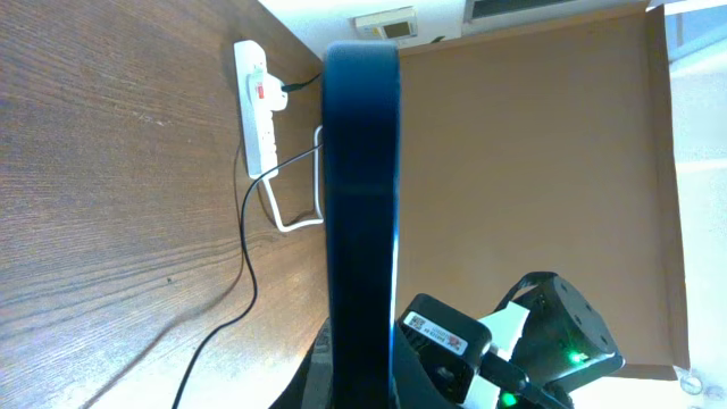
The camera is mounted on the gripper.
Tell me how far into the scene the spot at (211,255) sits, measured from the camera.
Its depth is about 455 mm.
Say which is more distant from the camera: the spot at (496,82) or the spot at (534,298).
The farther one is the spot at (496,82).
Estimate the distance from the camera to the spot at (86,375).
Close to 288 mm.
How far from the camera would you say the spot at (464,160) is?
About 937 mm from the camera.
